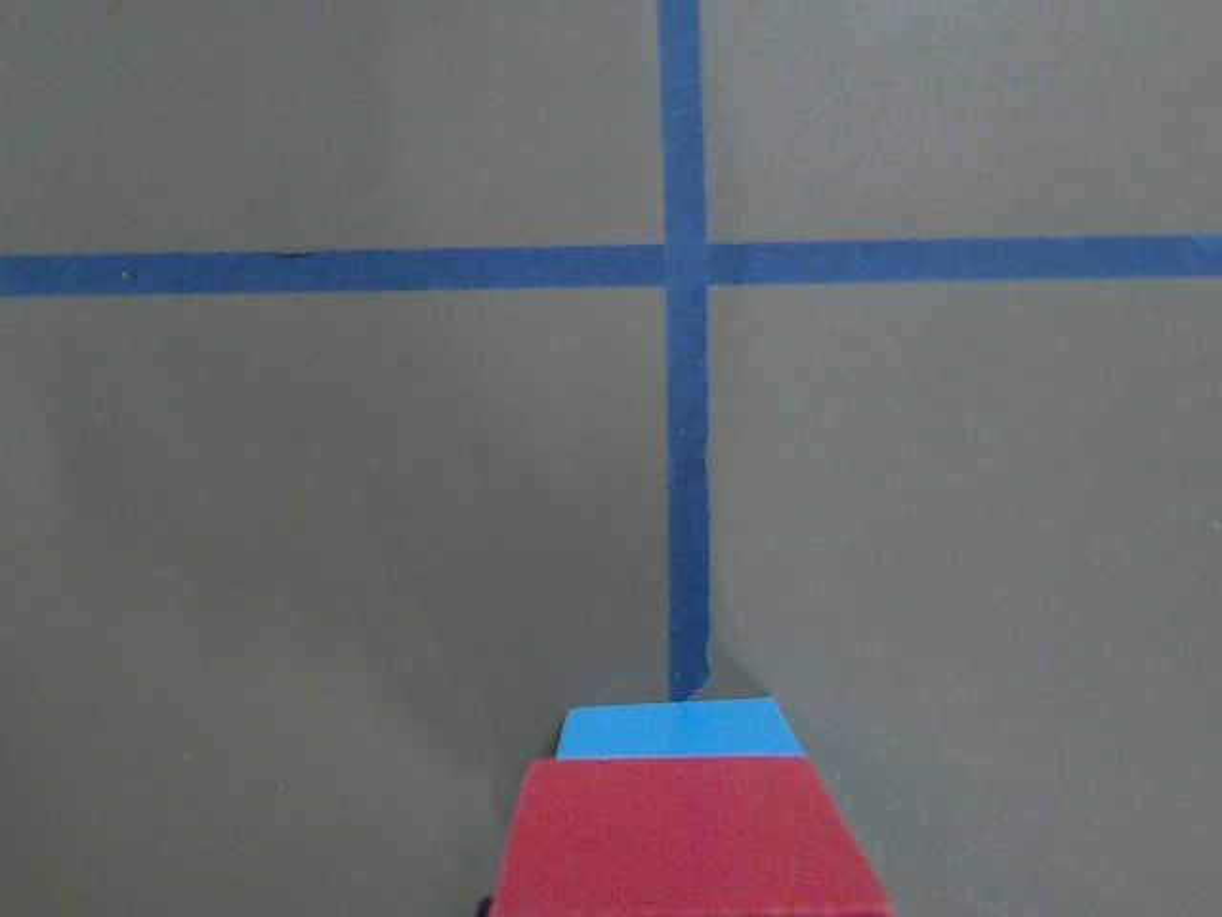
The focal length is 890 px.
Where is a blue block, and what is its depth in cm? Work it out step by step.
Position in the image: (676, 726)
Endpoints: (561, 731), (788, 726)
Size in pixels = sqrt((788 - 561)^2 + (731 - 726)^2) = 227 px
True size ≈ 5.0 cm
Distance from the camera = focal length * true size / size in pixels = 890 * 5.0 / 227 = 19.6 cm
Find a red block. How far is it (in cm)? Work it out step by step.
Position in the image: (692, 837)
Endpoints: (510, 836), (852, 836)
Size in pixels = 852 - 510 = 342 px
True size ≈ 5.2 cm
Distance from the camera = focal length * true size / size in pixels = 890 * 5.2 / 342 = 13.5 cm
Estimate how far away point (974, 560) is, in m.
0.213
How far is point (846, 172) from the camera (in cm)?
21.1
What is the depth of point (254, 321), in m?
0.214
